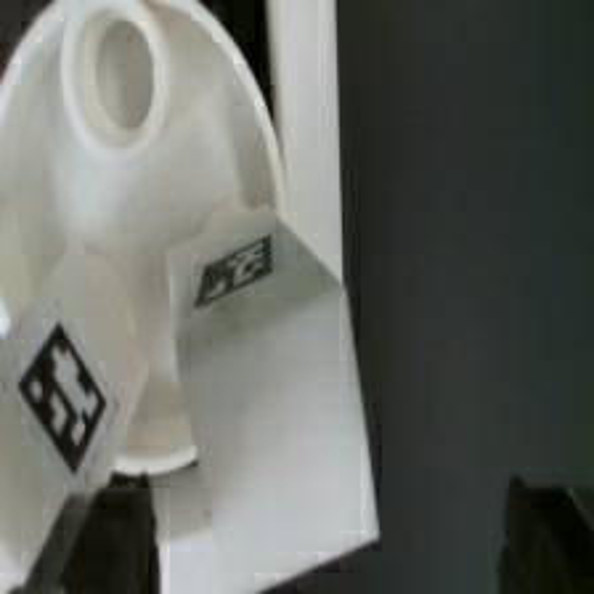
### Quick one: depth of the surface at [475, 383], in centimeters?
22.1

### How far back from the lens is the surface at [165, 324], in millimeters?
174

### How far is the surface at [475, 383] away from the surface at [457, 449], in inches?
0.9

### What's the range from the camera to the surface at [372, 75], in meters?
0.181

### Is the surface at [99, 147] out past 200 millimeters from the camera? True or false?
False

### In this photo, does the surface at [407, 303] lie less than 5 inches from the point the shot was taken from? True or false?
False

